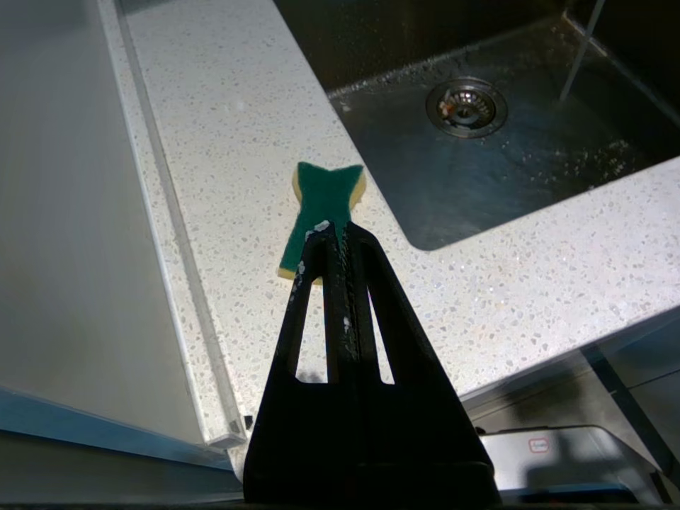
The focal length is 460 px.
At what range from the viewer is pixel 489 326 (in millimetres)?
317

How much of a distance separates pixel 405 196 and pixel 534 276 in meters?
0.32

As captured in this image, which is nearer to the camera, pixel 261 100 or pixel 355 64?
pixel 261 100

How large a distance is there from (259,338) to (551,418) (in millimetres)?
1071

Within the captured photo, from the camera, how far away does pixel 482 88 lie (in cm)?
72.9

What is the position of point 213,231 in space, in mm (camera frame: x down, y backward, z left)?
(-19, -353, 99)

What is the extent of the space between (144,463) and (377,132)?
0.58 m

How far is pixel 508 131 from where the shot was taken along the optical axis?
2.265ft

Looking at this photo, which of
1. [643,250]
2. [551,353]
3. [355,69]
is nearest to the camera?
[551,353]

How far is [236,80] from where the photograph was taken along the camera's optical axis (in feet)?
1.43

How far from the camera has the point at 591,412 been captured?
1160 mm

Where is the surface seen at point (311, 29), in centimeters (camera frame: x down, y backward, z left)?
(-30.8, -63.1, 4.1)

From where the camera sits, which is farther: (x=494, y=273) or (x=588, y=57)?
(x=588, y=57)

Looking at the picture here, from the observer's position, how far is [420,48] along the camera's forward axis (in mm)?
729

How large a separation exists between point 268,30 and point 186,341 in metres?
0.35

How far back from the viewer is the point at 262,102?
0.42m

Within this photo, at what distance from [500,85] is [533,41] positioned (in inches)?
4.33

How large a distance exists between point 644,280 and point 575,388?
0.98 m

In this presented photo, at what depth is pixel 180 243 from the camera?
1.005 feet

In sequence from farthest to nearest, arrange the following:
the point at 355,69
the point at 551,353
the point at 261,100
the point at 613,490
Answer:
the point at 613,490
the point at 355,69
the point at 261,100
the point at 551,353

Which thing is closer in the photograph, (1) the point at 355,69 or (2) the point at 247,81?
(2) the point at 247,81

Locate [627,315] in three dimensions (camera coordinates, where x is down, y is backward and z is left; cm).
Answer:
(4.0, -32.1, -18.9)

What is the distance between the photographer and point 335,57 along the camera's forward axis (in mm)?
683
